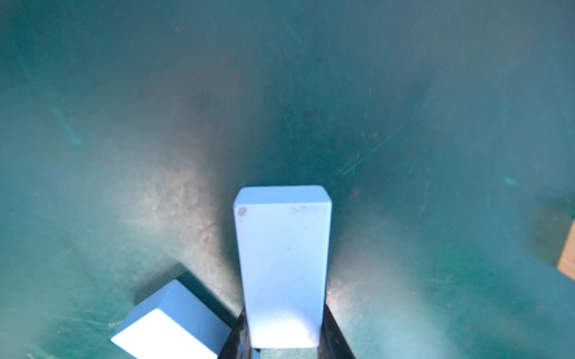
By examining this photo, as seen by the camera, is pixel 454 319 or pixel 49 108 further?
pixel 454 319

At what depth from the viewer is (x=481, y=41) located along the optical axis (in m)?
0.055

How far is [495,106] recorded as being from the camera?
61 mm

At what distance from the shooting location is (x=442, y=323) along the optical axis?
9.6cm

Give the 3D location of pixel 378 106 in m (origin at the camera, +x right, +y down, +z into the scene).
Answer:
(0.028, -0.022, 0.061)

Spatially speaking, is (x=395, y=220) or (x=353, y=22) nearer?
(x=353, y=22)

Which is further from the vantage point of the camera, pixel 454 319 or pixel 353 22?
pixel 454 319

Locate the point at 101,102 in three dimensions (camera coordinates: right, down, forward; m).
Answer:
(-0.056, -0.024, 0.061)

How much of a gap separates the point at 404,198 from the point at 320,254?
1.43 inches

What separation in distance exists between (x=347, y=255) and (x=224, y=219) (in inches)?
1.99

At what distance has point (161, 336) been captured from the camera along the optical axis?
79 mm

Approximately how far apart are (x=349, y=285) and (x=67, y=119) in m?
0.116

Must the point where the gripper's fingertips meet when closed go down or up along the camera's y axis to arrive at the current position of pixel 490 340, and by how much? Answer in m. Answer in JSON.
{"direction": "down", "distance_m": 0.022}

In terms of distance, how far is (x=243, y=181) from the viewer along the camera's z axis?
70 millimetres

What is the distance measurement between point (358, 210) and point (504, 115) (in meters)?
0.051

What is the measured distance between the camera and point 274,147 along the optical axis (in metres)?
0.066

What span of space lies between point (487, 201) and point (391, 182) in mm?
36

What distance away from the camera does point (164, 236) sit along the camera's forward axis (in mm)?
79

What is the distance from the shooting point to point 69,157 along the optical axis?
68mm

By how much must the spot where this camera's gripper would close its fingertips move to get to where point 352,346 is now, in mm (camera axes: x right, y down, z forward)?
(34, 27, 7)

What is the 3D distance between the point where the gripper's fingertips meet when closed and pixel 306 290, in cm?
3.2

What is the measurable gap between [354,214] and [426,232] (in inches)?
1.15

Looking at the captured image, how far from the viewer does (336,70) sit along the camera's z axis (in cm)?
5.7

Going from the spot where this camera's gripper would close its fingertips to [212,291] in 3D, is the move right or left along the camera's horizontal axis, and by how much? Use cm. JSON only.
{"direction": "left", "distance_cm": 3.3}

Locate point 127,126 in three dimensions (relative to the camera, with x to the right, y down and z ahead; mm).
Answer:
(-50, -17, 64)
